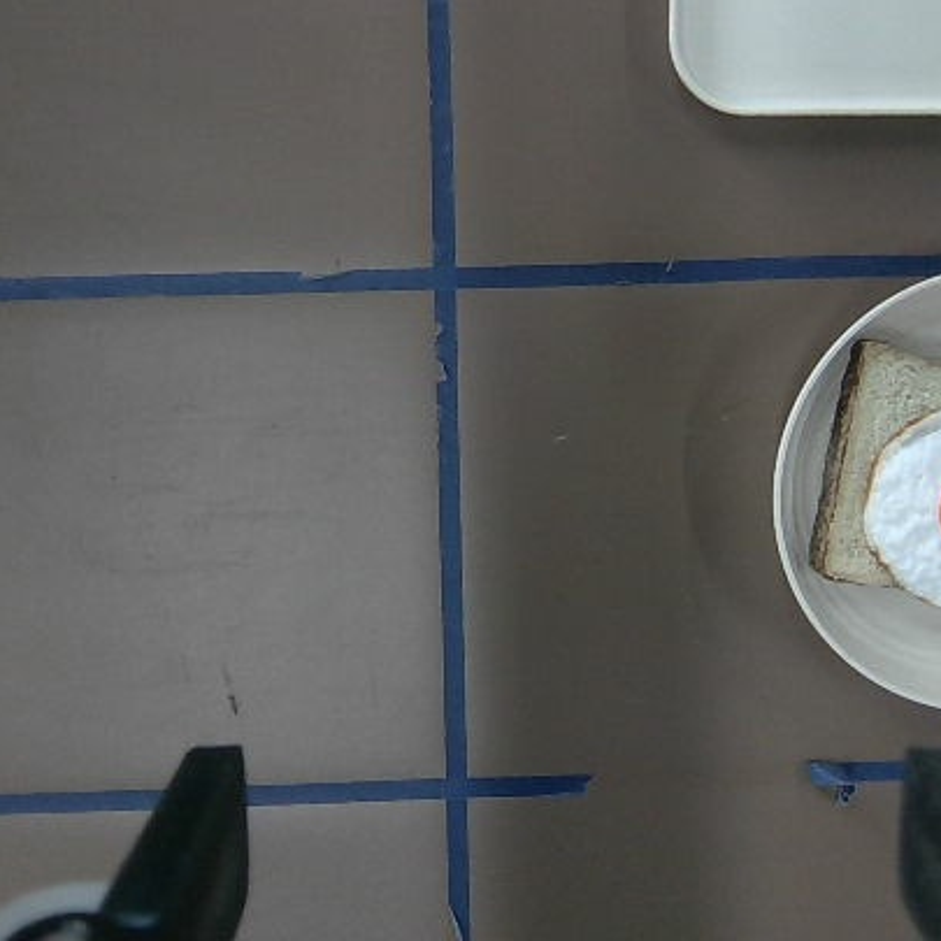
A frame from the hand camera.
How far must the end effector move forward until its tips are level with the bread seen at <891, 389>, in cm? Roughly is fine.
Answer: 32 centimeters along the approach axis.
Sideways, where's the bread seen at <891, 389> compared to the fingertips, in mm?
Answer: Maybe 163 millimeters to the right.
